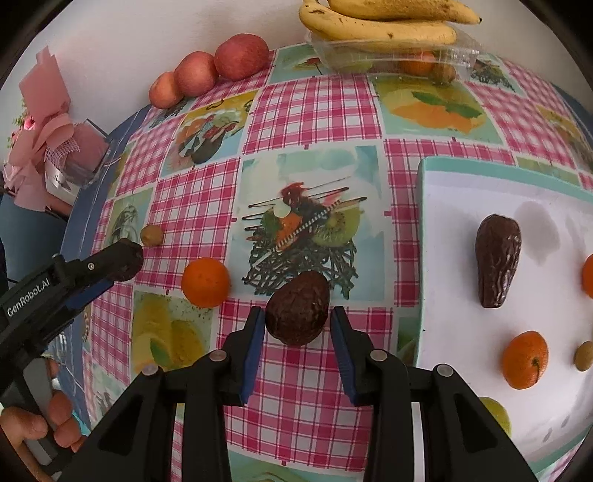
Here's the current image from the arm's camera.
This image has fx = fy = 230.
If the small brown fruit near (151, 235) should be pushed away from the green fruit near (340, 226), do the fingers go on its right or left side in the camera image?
right

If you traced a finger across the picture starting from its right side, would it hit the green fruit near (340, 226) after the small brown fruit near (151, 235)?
no

